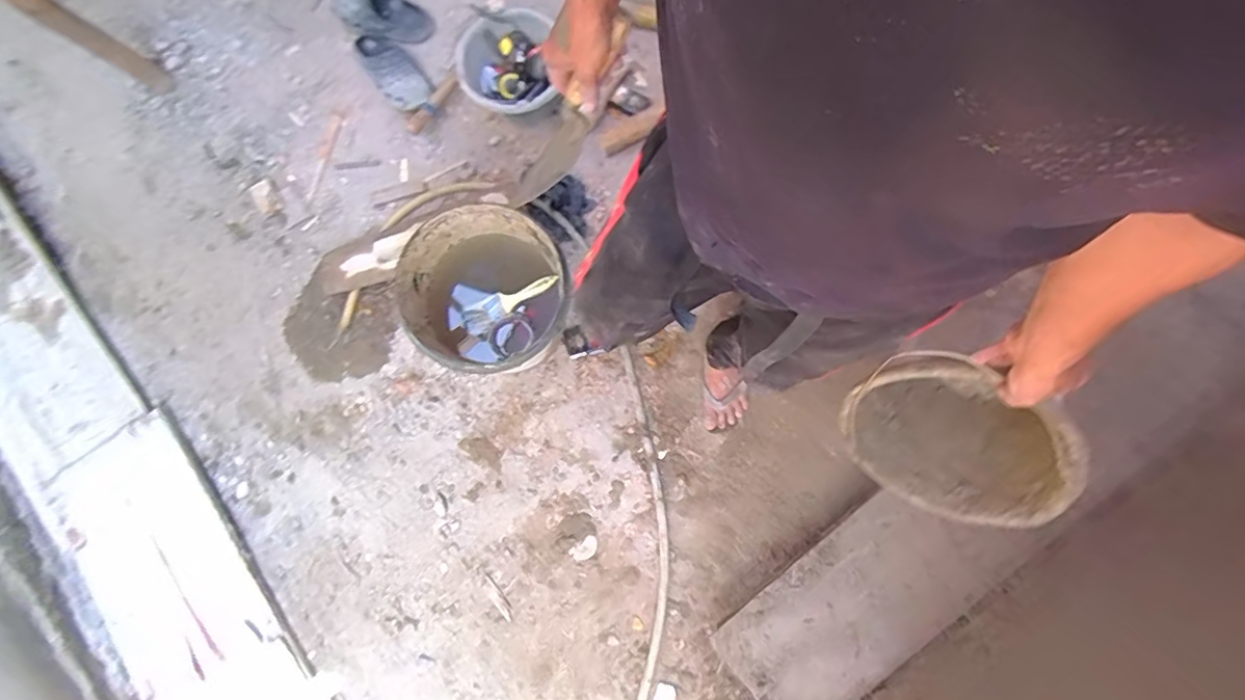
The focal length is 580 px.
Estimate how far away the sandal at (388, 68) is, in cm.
145.2
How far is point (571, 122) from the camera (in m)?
0.684
